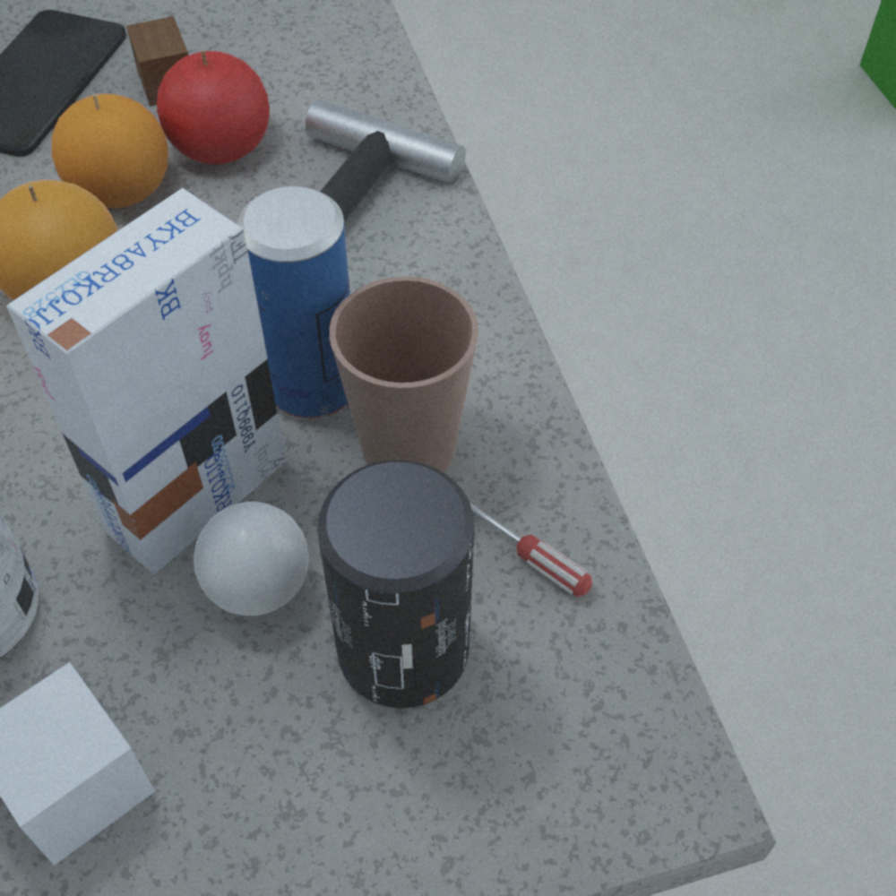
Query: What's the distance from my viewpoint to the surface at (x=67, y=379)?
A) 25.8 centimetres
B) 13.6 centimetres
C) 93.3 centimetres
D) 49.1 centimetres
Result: D
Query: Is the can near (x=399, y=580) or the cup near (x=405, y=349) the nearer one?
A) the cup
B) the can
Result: B
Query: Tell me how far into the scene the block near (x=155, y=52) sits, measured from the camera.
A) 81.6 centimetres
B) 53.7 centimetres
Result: A
